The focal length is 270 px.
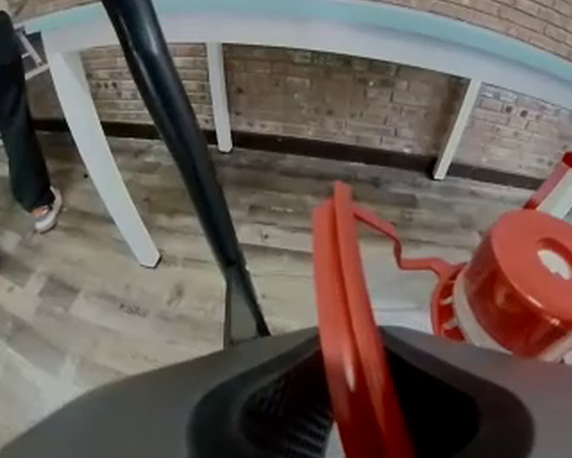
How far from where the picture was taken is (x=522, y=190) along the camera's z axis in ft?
3.71

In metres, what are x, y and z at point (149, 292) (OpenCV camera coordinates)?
(-0.429, 0.201, 0.836)

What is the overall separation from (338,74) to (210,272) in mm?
912

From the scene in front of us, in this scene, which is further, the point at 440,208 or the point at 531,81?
the point at 440,208

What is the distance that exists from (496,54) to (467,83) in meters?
0.84

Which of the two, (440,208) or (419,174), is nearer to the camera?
(440,208)

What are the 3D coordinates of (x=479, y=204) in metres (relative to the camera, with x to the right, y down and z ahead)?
(0.918, -0.096, 1.064)

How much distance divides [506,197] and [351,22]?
1.35m

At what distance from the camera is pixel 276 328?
0.76 m

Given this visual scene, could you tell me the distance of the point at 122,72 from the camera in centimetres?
119.2

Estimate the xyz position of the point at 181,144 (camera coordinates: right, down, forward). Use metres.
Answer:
(-0.070, -0.054, 0.172)

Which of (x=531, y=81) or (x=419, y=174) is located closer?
(x=531, y=81)

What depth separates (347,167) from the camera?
1.26 m

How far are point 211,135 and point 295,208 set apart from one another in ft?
2.13

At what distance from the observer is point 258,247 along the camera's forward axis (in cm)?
94.9

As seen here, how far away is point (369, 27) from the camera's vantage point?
272mm

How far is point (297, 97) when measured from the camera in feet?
3.64

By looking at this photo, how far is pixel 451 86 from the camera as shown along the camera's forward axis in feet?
2.95

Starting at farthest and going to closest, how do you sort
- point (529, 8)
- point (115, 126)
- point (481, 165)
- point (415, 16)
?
point (115, 126)
point (481, 165)
point (529, 8)
point (415, 16)

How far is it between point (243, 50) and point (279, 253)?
84.3 centimetres

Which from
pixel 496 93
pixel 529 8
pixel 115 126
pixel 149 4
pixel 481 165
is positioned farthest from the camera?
pixel 115 126

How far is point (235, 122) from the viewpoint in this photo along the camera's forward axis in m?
1.27

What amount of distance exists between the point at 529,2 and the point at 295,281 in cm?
140.0
